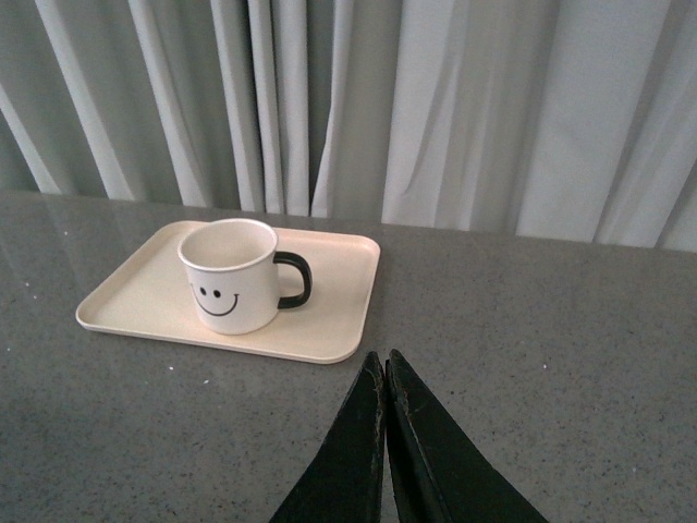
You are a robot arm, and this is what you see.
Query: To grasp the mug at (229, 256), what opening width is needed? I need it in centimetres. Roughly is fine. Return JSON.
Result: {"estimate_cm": 10}
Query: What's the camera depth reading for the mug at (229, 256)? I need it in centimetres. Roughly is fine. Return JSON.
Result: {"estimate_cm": 47}
